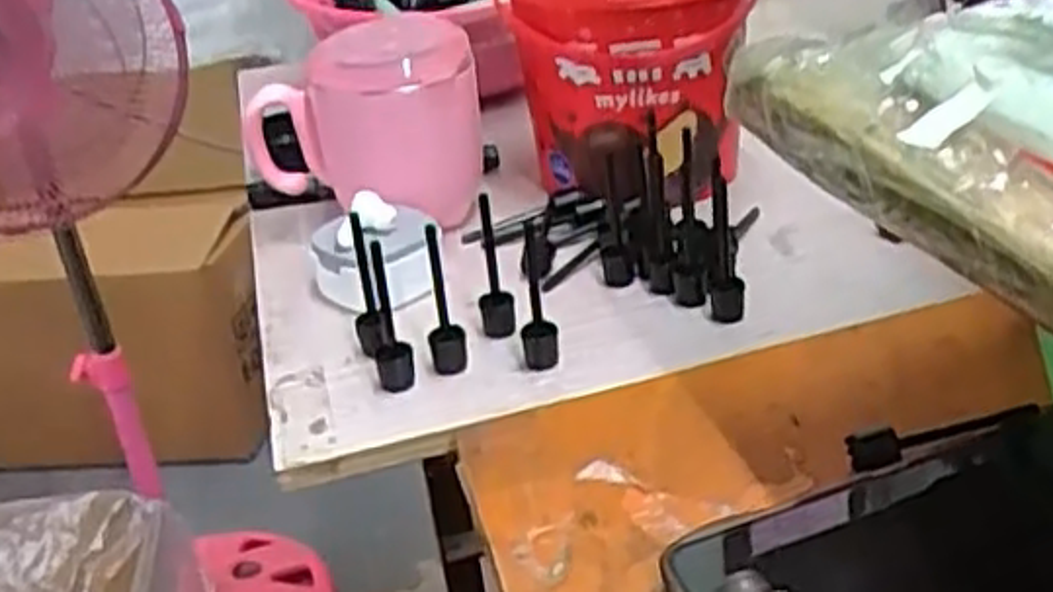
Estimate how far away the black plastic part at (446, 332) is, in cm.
45.2
